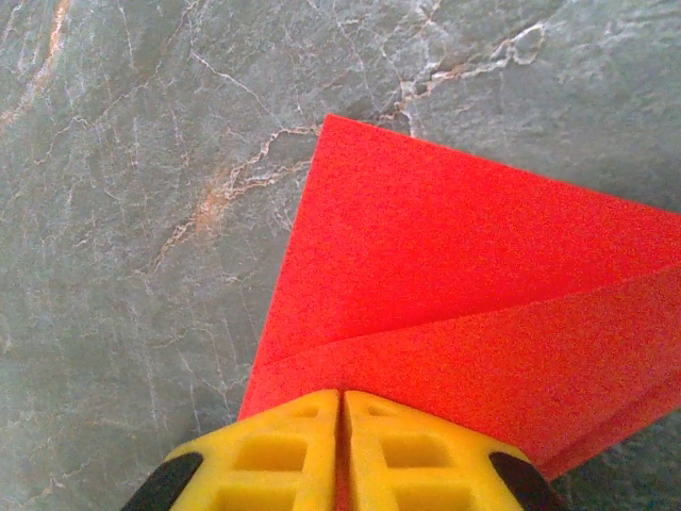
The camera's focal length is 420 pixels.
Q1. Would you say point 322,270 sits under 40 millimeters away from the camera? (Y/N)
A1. N

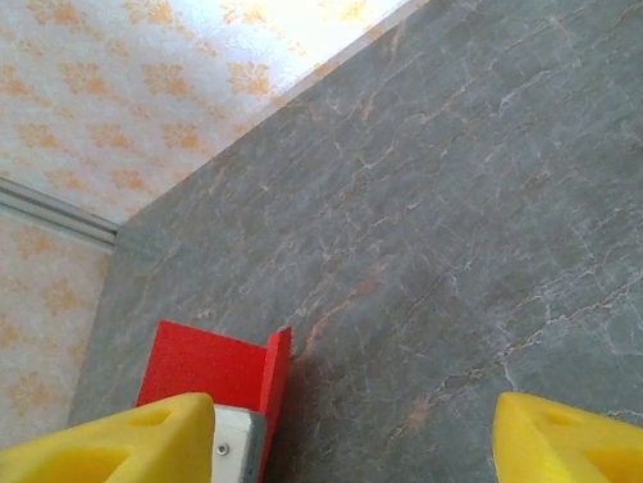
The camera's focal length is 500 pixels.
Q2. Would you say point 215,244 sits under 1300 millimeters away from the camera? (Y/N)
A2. Y

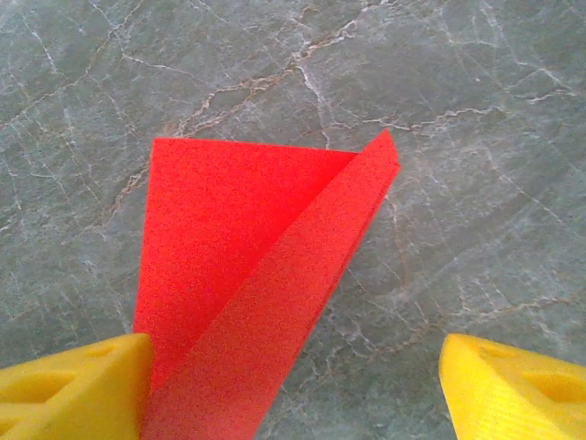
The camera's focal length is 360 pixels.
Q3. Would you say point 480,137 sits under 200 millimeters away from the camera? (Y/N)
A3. Y

